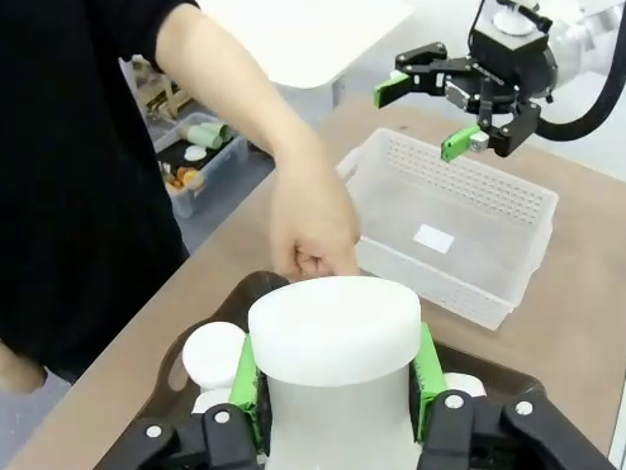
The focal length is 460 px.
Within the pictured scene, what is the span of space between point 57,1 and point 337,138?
1.710ft

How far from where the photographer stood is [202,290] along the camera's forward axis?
1.903 feet

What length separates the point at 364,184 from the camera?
69.8 centimetres

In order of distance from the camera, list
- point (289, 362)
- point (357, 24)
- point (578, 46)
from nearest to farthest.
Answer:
1. point (289, 362)
2. point (578, 46)
3. point (357, 24)

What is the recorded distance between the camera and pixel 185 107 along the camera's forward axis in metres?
2.52

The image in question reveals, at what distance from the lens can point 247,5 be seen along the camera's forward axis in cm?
135.2

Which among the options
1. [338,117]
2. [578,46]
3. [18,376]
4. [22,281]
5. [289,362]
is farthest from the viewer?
[338,117]

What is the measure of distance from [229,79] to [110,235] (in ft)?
0.81

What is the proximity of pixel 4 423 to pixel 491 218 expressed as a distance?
62.95 inches

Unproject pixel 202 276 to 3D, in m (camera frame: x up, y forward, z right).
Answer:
(-0.056, 0.597, -0.147)

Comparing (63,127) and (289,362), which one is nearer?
(289,362)

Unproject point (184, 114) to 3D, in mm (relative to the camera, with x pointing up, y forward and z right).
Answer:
(667, 2427, -716)

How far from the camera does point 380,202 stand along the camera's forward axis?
0.68m

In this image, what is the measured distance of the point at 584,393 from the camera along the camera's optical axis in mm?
453

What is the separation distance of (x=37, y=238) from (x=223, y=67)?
0.27 m

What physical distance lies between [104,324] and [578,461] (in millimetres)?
595

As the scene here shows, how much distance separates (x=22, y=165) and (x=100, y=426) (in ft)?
0.98

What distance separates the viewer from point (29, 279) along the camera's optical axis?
44.2 cm

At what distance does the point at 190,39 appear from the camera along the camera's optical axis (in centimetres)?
43.9

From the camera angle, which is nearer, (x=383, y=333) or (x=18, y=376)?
(x=383, y=333)

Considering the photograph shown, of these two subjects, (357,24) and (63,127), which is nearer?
(63,127)

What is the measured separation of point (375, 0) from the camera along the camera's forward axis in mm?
1340

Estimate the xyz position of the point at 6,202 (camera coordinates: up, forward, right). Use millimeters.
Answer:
(32, 386, -305)
